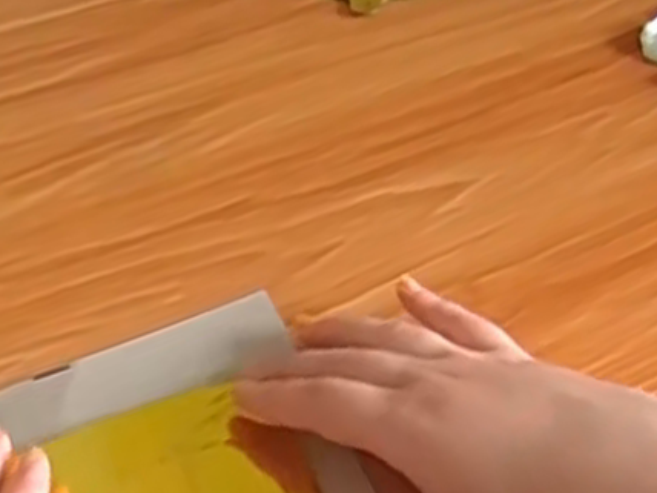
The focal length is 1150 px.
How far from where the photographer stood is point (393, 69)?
58.4cm

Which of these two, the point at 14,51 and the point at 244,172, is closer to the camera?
the point at 244,172

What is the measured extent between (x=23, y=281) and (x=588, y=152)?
10.41 inches

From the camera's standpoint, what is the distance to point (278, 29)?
1.988ft

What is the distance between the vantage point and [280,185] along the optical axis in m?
0.541

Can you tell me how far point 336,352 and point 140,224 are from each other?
0.135m

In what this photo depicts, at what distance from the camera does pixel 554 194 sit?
530 mm

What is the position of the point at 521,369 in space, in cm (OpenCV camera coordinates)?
(7.0, 4.4, 41.1)

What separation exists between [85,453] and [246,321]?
8.3 centimetres

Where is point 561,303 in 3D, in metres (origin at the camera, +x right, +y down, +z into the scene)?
(0.103, 0.025, 0.499)

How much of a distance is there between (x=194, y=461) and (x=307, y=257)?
110 mm

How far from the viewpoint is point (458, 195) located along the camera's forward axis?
1.752 feet

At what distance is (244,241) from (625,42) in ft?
0.769

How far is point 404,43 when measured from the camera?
0.598m

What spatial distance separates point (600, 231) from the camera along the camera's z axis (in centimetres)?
51.6

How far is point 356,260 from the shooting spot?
51.2 cm

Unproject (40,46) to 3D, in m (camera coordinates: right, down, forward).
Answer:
(-0.145, -0.102, 0.606)

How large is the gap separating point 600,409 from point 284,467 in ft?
0.422

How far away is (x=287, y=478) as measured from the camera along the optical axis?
448 mm
